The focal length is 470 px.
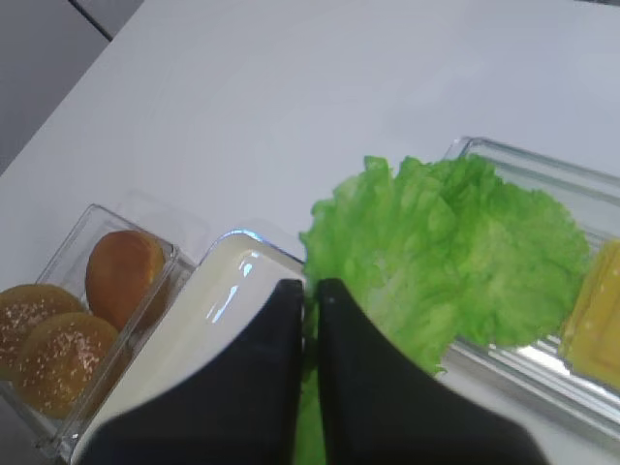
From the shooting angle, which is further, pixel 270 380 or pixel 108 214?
pixel 108 214

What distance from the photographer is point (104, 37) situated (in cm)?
105.7

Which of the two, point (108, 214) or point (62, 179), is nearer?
point (108, 214)

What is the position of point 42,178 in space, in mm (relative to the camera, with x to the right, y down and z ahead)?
(-354, -51, 624)

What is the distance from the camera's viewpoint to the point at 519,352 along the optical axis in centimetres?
30.1

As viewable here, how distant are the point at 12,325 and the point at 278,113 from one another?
0.323m

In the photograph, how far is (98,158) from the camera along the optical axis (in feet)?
1.956

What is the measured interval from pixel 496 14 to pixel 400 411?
479 millimetres

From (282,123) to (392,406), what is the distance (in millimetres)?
458

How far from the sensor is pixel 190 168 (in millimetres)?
526

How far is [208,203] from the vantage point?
0.493m

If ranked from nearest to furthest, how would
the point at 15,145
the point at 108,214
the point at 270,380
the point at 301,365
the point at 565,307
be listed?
1. the point at 270,380
2. the point at 301,365
3. the point at 565,307
4. the point at 108,214
5. the point at 15,145

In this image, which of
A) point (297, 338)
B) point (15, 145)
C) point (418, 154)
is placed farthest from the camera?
point (15, 145)

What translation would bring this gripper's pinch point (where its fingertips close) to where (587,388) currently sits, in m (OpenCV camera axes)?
(0.161, 0.075, 0.156)

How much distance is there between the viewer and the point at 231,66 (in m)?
0.573

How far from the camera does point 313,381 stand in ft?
0.423

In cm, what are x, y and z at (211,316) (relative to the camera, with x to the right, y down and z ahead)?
(-9.2, 9.0, 43.1)

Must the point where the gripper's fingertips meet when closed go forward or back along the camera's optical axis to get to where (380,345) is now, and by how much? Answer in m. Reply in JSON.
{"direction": "back", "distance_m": 0.038}

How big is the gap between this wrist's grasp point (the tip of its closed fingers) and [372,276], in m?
0.031

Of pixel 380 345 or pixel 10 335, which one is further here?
pixel 10 335

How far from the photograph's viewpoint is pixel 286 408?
7.2cm

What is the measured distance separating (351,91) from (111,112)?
336 millimetres

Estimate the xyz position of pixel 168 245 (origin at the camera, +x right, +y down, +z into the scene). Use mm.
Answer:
(-131, 25, 430)

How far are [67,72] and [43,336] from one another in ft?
2.585

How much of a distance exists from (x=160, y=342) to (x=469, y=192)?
0.954ft

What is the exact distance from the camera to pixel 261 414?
0.059 metres

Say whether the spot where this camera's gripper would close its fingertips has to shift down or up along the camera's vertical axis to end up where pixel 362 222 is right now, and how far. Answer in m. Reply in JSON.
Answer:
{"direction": "up", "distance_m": 0.024}
